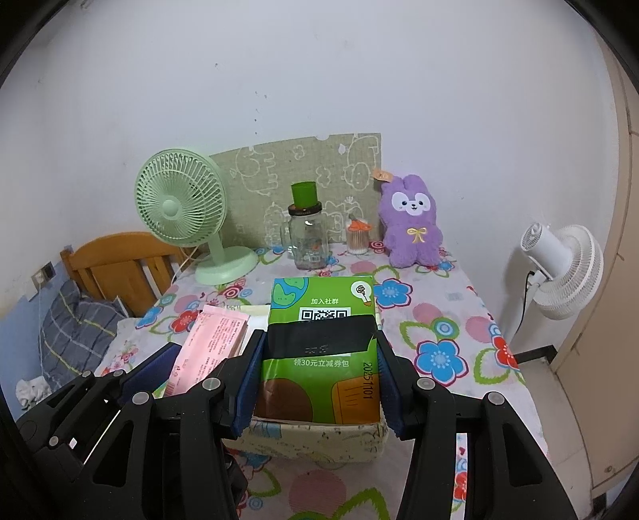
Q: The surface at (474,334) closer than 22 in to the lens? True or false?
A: true
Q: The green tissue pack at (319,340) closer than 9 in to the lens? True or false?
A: true
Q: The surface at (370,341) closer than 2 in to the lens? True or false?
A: false
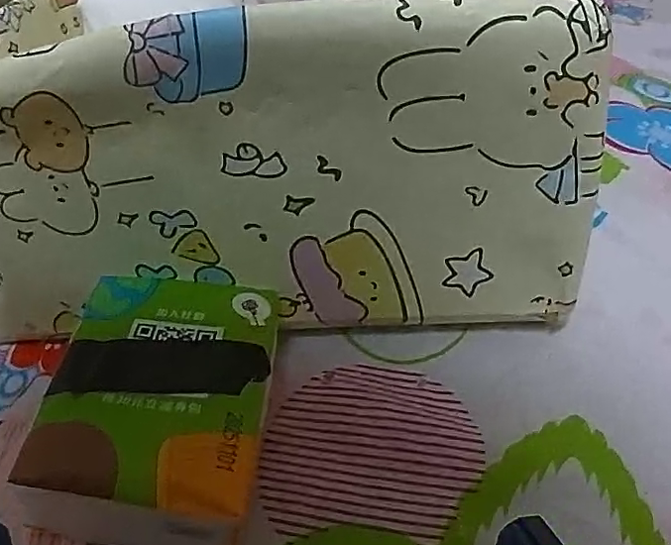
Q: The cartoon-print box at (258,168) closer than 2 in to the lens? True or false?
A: false
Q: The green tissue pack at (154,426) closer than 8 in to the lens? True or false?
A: true
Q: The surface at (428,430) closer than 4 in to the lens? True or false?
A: false
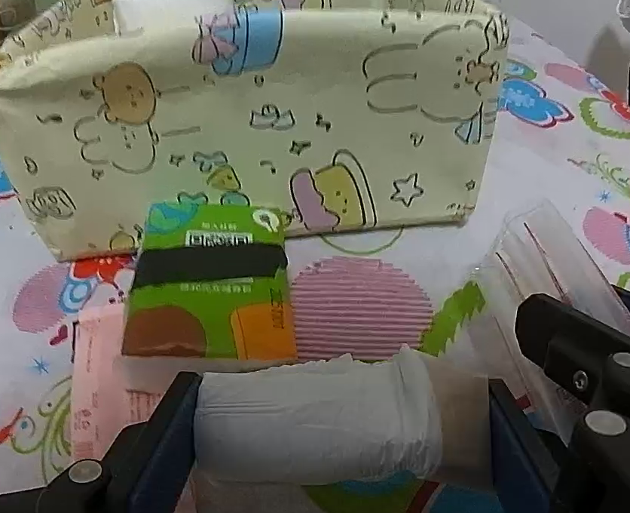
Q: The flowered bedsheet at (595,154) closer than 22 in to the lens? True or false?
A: true
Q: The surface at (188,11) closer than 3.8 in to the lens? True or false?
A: false
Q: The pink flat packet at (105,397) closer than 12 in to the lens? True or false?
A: true
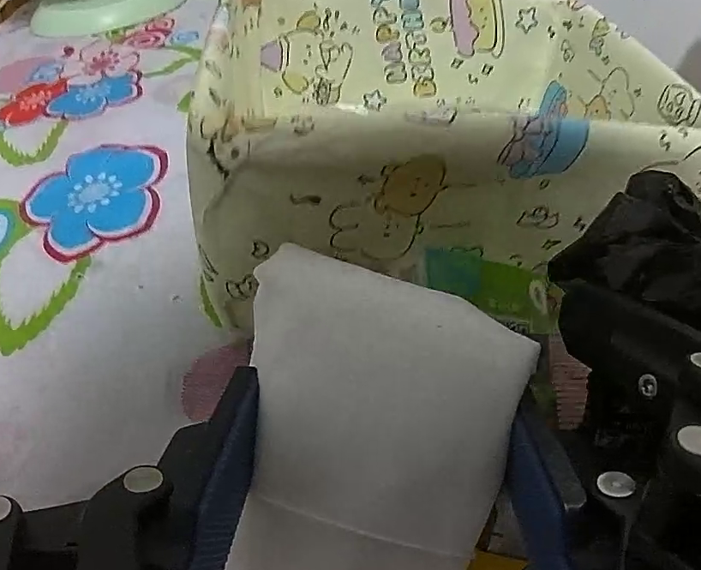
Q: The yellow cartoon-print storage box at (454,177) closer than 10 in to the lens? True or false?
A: true
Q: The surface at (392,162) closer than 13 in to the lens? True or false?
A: true
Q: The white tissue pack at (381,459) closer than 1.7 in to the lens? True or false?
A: false
